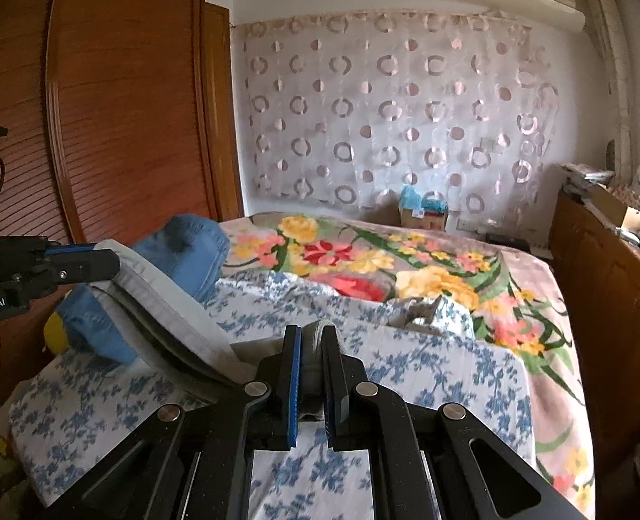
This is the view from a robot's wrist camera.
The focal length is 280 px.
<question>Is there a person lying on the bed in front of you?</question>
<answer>No, nobody is on it.</answer>
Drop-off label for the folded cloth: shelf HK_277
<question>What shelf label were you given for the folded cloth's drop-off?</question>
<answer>The folded cloth's drop-off label is shelf HK_277.</answer>
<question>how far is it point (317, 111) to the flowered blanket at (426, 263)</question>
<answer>4.8 ft</answer>
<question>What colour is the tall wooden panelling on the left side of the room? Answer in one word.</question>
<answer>Brown</answer>
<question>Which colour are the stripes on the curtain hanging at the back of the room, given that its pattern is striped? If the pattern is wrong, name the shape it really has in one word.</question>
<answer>Circles</answer>
